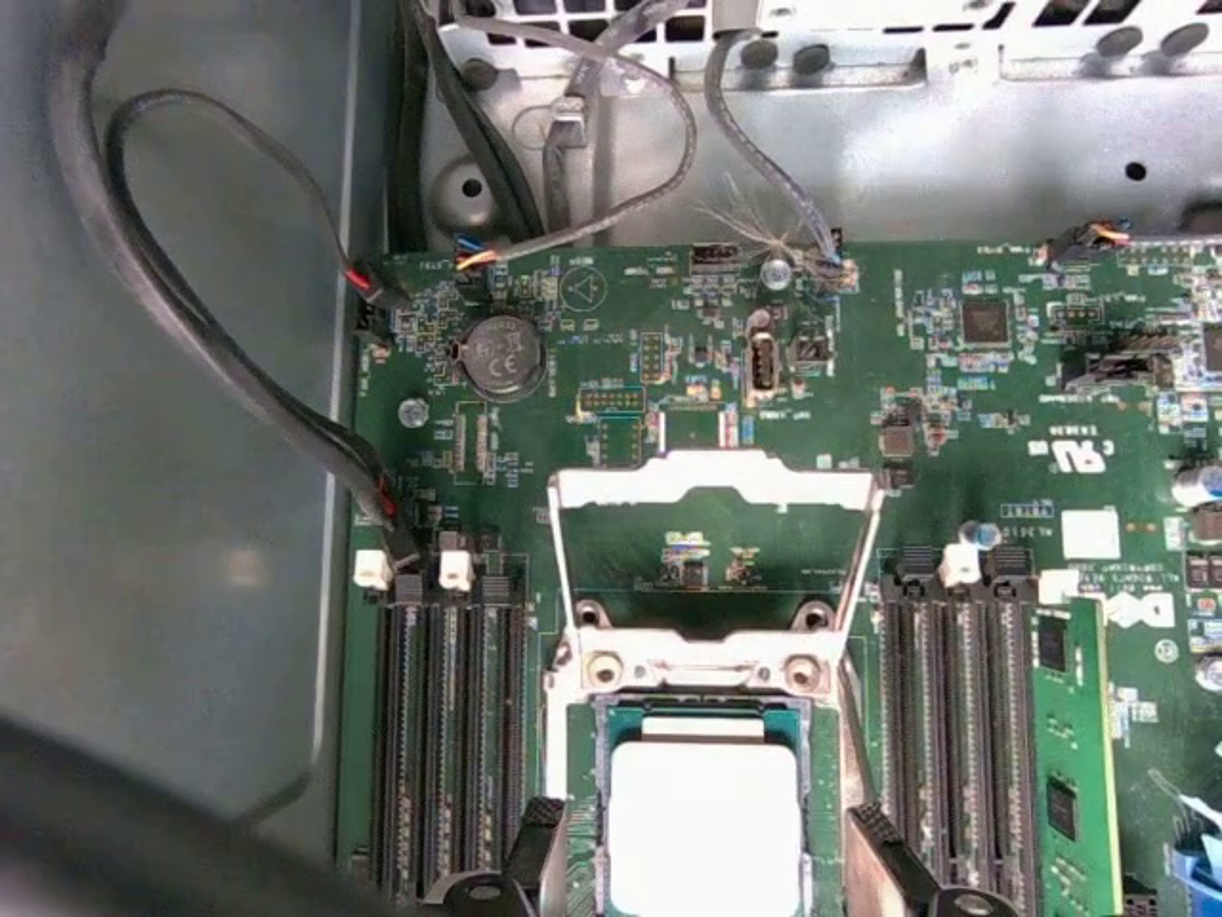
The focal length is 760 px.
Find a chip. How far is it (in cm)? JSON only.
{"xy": [1062, 801], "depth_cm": 15.8}
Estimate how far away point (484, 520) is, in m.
0.19
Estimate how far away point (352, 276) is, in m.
0.17
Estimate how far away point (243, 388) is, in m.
0.12
